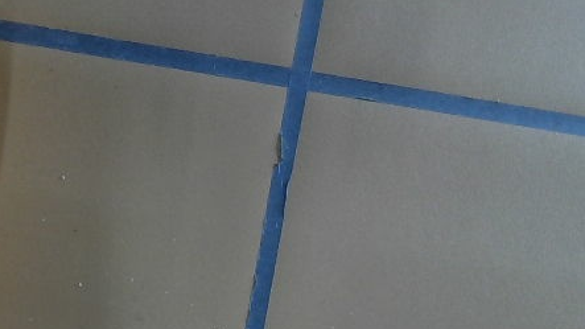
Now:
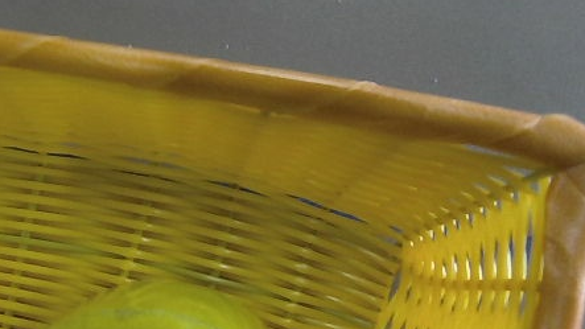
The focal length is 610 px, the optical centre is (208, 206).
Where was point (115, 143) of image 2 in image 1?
out of view
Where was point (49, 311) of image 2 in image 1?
out of view
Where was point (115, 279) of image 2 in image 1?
out of view
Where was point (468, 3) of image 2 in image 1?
out of view
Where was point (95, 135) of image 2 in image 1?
out of view
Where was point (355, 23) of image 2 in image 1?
out of view
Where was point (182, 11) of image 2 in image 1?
out of view
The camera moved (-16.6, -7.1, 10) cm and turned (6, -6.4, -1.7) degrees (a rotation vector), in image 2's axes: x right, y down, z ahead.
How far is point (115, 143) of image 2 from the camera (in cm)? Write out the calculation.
In image 1: out of view, so can't triangulate
Estimated depth ~ 22.0 cm
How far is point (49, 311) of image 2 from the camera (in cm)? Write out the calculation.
In image 1: out of view, so can't triangulate
Estimated depth ~ 23.3 cm
